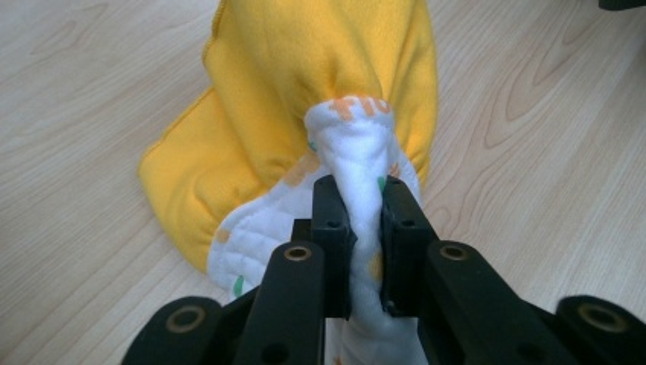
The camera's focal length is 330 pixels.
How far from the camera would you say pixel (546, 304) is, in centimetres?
approx. 18.3cm
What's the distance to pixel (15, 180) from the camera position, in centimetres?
approx. 19.2cm
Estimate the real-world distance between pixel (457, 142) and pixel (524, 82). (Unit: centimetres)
approx. 7.4cm
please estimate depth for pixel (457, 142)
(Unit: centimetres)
approx. 21.5cm
